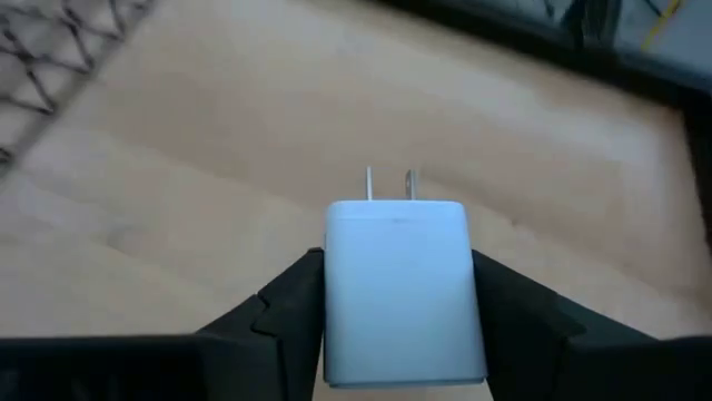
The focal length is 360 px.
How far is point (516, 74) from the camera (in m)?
0.23
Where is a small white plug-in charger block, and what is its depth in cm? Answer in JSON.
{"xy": [402, 332], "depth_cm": 8.5}
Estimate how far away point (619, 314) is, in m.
0.16
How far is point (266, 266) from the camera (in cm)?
14.5
